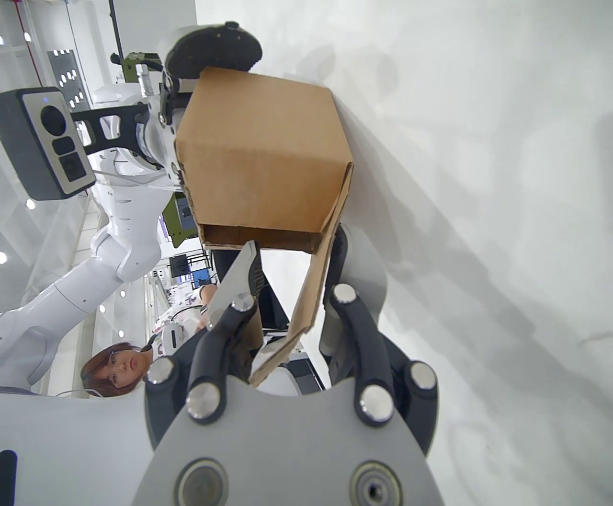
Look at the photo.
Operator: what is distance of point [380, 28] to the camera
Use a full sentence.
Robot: The camera sees point [380, 28] at a depth of 0.108 metres.
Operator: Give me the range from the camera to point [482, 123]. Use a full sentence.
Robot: The camera is separated from point [482, 123] by 0.082 metres.
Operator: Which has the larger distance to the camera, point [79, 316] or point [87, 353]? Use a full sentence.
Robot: Of point [79, 316] and point [87, 353], the one farther from the camera is point [87, 353].
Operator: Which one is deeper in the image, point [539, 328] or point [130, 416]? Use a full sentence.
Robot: Between point [130, 416] and point [539, 328], the one lying at greater depth is point [130, 416].
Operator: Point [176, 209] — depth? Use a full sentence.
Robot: In camera coordinates, point [176, 209] has a depth of 0.907 metres.
